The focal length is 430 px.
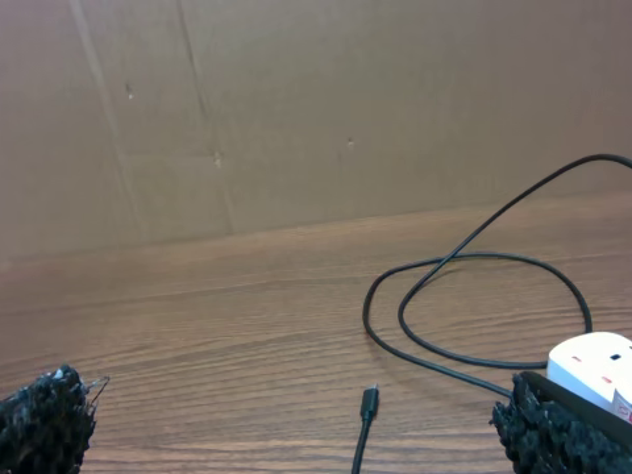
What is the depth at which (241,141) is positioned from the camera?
0.606m

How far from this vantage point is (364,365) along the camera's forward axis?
1.189ft

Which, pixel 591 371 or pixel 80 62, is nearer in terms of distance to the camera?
pixel 591 371

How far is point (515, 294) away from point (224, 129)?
0.425m

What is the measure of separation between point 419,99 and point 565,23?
190mm

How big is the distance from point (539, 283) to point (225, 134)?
435mm

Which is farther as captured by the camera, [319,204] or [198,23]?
[319,204]

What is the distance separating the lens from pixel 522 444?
0.301 ft

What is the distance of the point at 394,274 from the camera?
0.486m

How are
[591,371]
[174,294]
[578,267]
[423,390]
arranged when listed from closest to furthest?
1. [591,371]
2. [423,390]
3. [578,267]
4. [174,294]

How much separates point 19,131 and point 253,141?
350 millimetres

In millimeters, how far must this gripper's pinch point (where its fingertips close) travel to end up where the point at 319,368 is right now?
283

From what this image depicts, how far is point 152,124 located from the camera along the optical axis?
0.602 meters

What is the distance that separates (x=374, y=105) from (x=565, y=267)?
0.304 m

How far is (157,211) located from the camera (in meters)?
0.655

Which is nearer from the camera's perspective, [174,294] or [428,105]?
[174,294]

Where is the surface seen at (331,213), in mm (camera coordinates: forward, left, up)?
(644, -22, 34)

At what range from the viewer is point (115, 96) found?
589 millimetres

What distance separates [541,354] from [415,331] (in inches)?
4.01

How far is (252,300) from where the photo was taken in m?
0.479

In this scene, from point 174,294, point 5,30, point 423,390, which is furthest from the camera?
point 5,30

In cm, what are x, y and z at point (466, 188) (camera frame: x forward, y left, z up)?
(61.7, -21.6, 6.9)

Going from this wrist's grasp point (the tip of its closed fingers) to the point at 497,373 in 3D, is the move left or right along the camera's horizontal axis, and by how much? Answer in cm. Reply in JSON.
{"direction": "right", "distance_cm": 14.3}

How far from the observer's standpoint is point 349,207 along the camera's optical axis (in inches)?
25.13

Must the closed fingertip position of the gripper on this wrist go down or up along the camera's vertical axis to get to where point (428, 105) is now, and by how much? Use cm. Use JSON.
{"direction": "up", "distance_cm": 21.0}

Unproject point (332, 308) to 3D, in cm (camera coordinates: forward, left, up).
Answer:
(44.3, -1.7, -7.4)

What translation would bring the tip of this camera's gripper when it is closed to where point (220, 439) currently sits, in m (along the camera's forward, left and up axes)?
(0.219, 0.068, -0.115)
